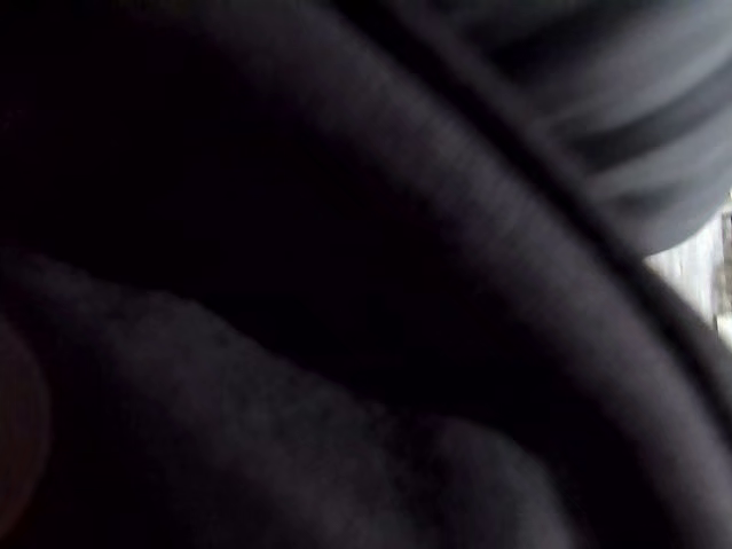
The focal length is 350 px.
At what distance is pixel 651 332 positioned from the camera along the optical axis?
63 millimetres

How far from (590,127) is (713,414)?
0.201 ft

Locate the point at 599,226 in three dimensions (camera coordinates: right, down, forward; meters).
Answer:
(0.043, -0.009, 0.063)

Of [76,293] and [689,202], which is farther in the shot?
[689,202]

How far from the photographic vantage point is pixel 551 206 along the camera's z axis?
0.200 ft

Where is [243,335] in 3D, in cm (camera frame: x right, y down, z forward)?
(-2.3, 1.1, 6.5)

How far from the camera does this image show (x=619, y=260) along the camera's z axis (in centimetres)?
6.3

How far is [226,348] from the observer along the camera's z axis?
0.061 meters

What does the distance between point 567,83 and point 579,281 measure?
0.042m

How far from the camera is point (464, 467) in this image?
0.200 ft

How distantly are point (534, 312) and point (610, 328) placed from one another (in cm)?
1.3

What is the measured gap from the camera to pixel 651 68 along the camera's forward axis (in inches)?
2.79

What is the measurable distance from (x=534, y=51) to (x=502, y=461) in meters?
0.078

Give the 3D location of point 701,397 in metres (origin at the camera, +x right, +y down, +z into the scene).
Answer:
(0.062, 0.023, 0.061)

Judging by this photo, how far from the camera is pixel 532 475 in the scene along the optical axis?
62mm

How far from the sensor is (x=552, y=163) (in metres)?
0.063

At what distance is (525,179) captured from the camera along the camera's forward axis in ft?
0.201

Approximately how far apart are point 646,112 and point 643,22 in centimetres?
1.9

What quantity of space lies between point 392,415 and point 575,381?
0.034 m

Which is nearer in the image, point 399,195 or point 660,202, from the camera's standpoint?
point 399,195
